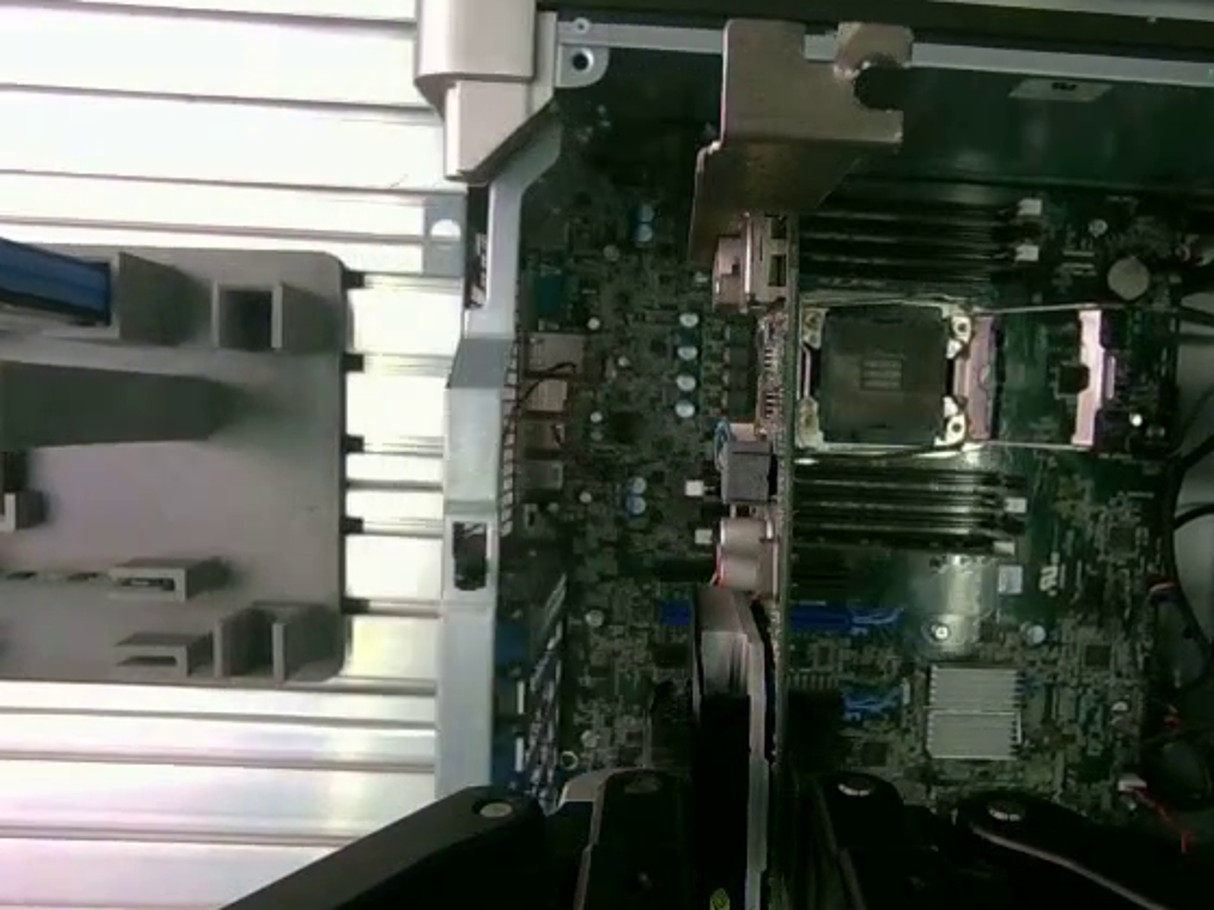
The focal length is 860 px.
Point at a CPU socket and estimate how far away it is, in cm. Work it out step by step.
Location: (876, 359)
Endpoints: (884, 305), (884, 446)
Size in the image = 446 - 305 = 141 px
Physical size ~ 6.6 cm
Depth = focal length * physical size / size in the image = 860 * 6.6 / 141 = 40.3 cm
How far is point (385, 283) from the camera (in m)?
0.411
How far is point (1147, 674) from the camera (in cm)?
41.4
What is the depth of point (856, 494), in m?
0.403
